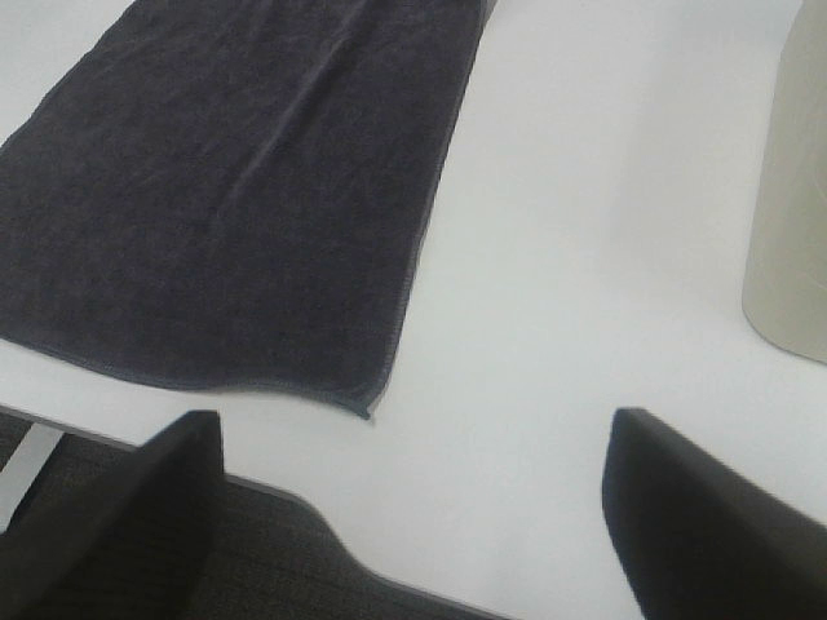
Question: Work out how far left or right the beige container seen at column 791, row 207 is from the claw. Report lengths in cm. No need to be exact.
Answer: Right 20 cm.

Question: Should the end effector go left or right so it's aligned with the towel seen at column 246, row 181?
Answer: Left.

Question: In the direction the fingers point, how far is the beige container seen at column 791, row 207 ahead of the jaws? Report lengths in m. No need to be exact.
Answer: 0.23 m.

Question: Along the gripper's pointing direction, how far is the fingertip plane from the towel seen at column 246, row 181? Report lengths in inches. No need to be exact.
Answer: 14 in.

